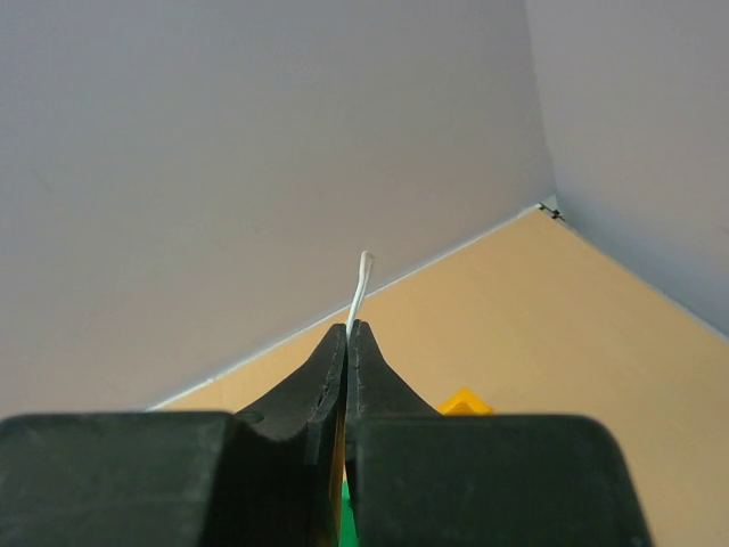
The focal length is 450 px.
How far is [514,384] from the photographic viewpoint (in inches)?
17.77

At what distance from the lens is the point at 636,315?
0.455 meters

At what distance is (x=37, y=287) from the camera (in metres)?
0.497

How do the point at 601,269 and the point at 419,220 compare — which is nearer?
the point at 601,269

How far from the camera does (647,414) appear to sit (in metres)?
0.382

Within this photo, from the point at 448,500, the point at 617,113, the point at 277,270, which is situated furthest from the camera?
the point at 277,270

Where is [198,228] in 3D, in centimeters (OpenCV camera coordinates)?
(-19.1, -5.5, 51.3)

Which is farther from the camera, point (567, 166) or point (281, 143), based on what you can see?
point (567, 166)

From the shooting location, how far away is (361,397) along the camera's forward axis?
0.280 ft

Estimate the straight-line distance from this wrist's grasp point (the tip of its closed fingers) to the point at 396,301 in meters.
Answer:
0.462

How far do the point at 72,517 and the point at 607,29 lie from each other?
1.681 feet

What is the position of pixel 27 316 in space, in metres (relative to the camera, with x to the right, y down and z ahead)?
(-0.390, 0.045, 0.513)

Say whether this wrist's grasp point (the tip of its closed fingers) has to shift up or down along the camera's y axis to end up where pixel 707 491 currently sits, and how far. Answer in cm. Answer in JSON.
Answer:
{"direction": "down", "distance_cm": 13.9}

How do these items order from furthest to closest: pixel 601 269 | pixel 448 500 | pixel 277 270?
pixel 277 270 → pixel 601 269 → pixel 448 500

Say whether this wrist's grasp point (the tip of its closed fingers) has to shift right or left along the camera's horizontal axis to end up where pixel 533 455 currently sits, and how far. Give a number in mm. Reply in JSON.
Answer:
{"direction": "right", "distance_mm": 17}

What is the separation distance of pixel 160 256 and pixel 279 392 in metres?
0.485

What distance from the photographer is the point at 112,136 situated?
435 mm

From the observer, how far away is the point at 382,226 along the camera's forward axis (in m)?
0.580

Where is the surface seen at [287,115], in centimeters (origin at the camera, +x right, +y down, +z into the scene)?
(-8.3, -16.9, 47.2)

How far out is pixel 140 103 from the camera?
426 millimetres

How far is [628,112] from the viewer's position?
0.437 m

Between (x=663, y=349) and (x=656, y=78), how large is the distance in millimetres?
244

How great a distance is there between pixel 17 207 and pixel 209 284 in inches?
8.09

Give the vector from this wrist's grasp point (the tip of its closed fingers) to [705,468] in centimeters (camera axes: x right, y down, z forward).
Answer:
(26.2, 12.6, 18.9)

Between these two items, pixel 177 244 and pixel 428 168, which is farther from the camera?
pixel 428 168

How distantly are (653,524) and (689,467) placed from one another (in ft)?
0.180

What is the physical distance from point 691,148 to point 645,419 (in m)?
0.237
